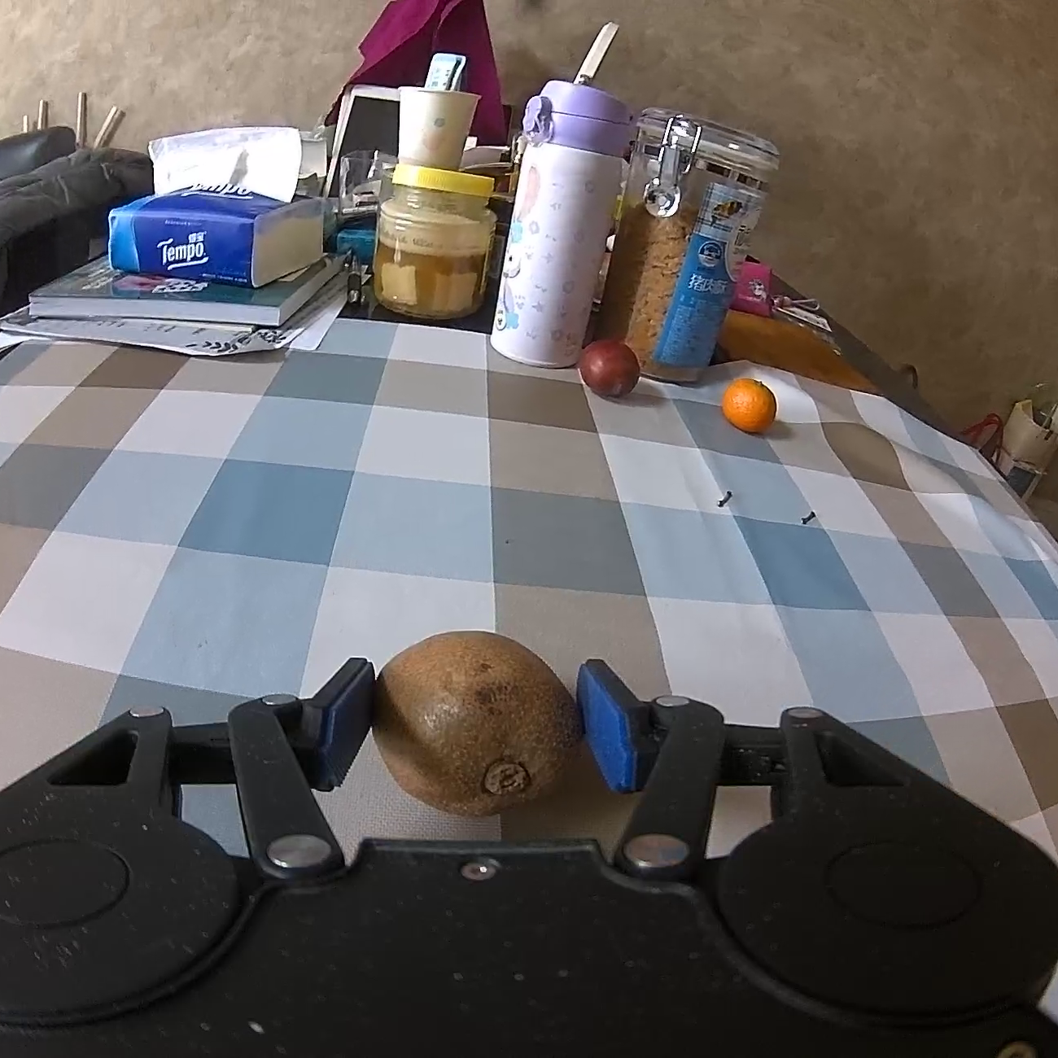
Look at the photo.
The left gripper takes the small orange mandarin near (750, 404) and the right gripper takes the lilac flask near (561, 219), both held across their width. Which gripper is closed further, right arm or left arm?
left arm

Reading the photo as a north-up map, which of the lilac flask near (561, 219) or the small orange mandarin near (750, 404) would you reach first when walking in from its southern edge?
the small orange mandarin

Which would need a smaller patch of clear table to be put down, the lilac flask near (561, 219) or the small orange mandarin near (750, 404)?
the small orange mandarin

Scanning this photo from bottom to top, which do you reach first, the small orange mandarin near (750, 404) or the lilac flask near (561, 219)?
the small orange mandarin

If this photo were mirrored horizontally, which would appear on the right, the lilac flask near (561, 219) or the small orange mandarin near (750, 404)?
the lilac flask

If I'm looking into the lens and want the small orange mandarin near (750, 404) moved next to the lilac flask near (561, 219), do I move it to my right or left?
right

